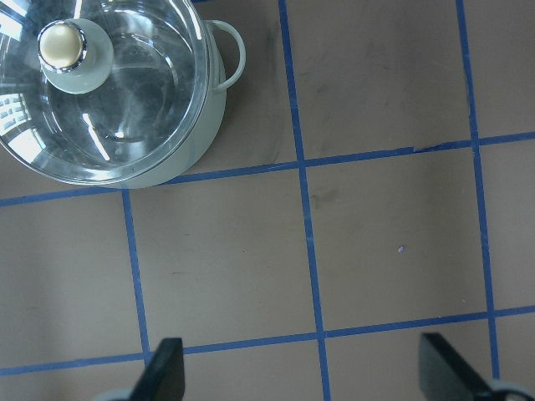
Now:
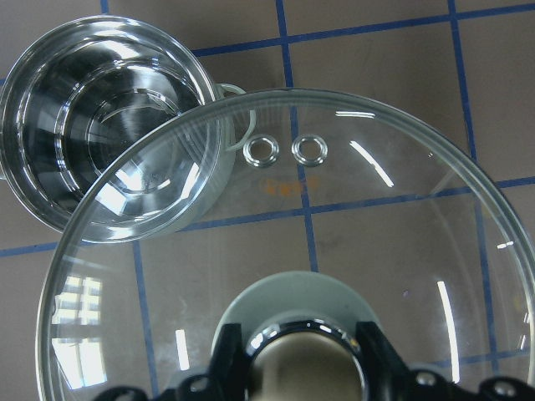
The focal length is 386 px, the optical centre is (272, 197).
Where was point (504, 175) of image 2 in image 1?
[503, 130]
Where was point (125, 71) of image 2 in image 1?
[114, 11]
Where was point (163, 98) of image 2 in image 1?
[150, 43]
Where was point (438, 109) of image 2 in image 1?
[437, 60]
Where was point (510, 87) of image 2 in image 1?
[512, 39]
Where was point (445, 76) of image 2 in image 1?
[445, 26]
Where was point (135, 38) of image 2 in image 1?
out of view
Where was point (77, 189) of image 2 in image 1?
[64, 133]
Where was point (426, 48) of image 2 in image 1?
out of view
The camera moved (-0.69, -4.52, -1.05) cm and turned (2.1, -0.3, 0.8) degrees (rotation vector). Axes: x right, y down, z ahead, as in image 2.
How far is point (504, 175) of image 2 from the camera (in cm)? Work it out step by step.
In image 1: (503, 130)
Lens distortion: small
Corrected for the turn = (503, 130) rotated by (-2.1, 0.3, -0.8) degrees = (504, 141)
Shift in y = 141 - 175 = -34 px
Pixels from centre = 141 - 197 = -56 px
Depth = (focal length · move down - pixels from centre · move ahead) / shift = (386 · (-4.52) - (-56) · (-1.05)) / (-34) = (-1744.72 - 58.8) / (-34) = -1803.52 / (-34) = 53.0 cm
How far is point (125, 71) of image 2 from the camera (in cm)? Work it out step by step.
In image 1: (114, 11)
Lens distortion: small
Corrected for the turn = (114, 11) rotated by (-2.1, 0.3, -0.8) degrees = (117, 31)
Shift in y = 31 - 71 = -40 px
Pixels from centre = 31 - 197 = -166 px
Depth = (focal length · move down - pixels from centre · move ahead) / shift = (386 · (-4.52) - (-166) · (-1.05)) / (-40) = (-1744.72 - 174.3) / (-40) = -1919.02 / (-40) = 48.0 cm
